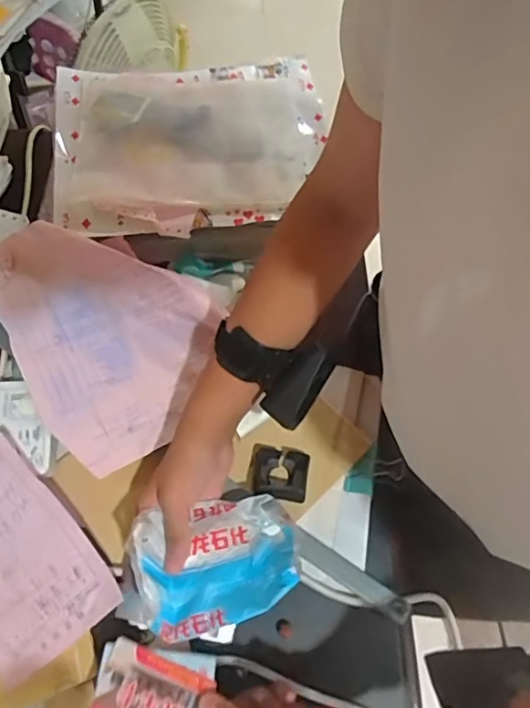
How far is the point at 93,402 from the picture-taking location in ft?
1.689

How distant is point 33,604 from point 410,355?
0.369 metres

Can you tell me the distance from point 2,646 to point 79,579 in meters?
0.083

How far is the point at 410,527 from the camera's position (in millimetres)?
548

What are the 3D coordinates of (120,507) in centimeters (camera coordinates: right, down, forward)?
(-13.4, 13.9, 51.9)

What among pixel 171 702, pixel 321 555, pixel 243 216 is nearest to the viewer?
pixel 171 702

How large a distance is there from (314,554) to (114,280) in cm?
32.2

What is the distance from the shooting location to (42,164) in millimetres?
639

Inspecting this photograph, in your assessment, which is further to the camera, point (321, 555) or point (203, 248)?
point (203, 248)

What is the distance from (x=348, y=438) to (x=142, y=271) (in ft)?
0.868

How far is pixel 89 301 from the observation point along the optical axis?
1.799 feet

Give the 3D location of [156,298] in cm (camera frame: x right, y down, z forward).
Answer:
(-11.0, -5.8, 54.6)

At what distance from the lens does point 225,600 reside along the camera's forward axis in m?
0.430

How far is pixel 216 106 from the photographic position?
23.96 inches

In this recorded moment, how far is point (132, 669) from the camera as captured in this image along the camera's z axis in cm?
44.5

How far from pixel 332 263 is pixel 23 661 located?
0.403 metres

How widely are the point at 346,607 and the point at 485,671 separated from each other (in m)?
0.127

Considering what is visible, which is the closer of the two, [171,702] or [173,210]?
[171,702]

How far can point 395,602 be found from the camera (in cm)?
52.0

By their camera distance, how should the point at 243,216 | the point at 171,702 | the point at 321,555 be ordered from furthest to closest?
the point at 243,216 > the point at 321,555 > the point at 171,702

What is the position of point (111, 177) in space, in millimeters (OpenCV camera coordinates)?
(-165, -190, 561)

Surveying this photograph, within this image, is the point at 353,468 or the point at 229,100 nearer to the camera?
the point at 353,468

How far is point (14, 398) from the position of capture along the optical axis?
0.498 metres
